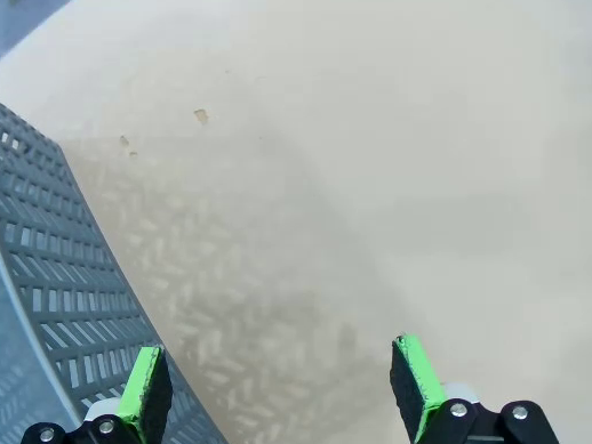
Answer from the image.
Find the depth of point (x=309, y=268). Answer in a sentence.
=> Point (x=309, y=268) lies at roughly 0.249 m from the camera.
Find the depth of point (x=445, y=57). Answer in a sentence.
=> Point (x=445, y=57) lies at roughly 0.263 m from the camera.
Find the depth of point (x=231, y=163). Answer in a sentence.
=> Point (x=231, y=163) lies at roughly 0.263 m from the camera.
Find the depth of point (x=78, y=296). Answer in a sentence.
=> Point (x=78, y=296) lies at roughly 0.183 m from the camera.
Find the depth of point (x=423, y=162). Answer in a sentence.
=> Point (x=423, y=162) lies at roughly 0.253 m from the camera.
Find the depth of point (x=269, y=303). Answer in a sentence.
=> Point (x=269, y=303) lies at roughly 0.247 m from the camera.
